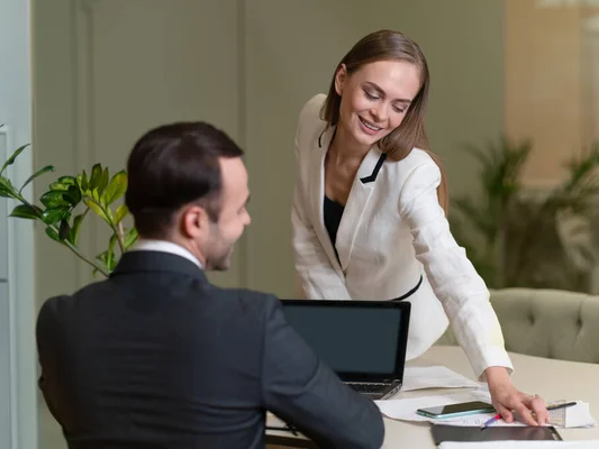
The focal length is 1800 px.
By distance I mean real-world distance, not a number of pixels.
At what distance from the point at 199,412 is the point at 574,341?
3.22 m

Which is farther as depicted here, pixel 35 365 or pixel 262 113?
pixel 262 113

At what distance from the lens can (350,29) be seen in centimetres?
928

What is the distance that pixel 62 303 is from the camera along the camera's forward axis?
8.95ft

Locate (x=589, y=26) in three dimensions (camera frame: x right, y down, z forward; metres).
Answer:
(1.53, -1.05, 9.49)

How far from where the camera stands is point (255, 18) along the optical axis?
356 inches

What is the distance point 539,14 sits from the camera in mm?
9698

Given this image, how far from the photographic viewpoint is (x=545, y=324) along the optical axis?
5.74 metres

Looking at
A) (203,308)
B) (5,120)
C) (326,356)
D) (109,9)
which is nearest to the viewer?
(203,308)

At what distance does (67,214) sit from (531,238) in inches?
212

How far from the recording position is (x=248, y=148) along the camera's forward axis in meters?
9.15

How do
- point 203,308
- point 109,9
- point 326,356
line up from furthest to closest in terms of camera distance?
point 109,9
point 326,356
point 203,308

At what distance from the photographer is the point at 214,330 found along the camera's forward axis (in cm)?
254

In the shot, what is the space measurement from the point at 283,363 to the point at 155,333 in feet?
0.62

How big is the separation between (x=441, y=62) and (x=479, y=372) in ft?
19.8

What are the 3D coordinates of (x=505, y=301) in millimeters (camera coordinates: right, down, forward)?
(673, 252, 5878)

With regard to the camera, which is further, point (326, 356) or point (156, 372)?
point (326, 356)

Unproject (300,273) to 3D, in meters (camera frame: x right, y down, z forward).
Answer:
(0.00, 0.13, 4.68)

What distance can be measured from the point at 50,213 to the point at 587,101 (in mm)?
5534

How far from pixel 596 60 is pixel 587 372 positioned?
5.18 metres

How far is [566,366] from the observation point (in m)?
4.67

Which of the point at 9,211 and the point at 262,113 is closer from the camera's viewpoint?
the point at 9,211

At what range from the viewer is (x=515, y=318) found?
5867 millimetres
